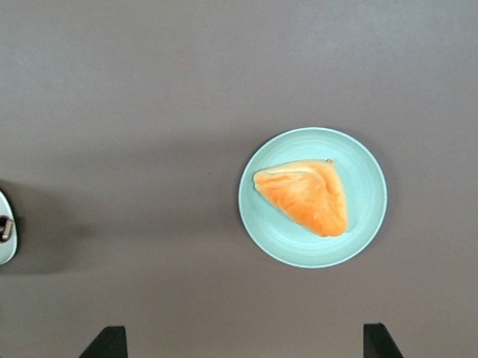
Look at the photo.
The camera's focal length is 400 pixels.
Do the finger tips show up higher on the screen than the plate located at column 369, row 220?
No.
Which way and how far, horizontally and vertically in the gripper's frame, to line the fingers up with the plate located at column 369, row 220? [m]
0.140 meters right; 0.049 meters down.
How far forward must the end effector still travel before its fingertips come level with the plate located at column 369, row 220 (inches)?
Approx. 15.8 inches.
